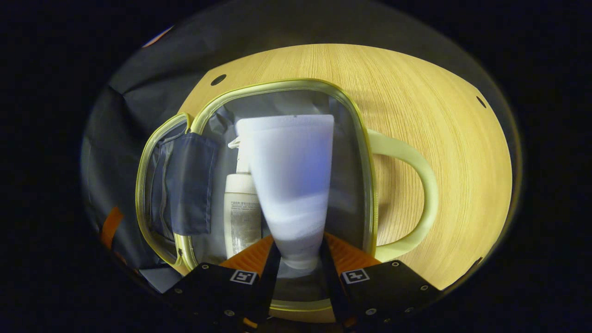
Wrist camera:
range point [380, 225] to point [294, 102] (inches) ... 8.5
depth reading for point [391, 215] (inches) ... 6.7
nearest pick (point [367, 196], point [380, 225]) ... point [367, 196]
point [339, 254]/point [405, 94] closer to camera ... point [339, 254]
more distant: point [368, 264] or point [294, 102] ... point [294, 102]
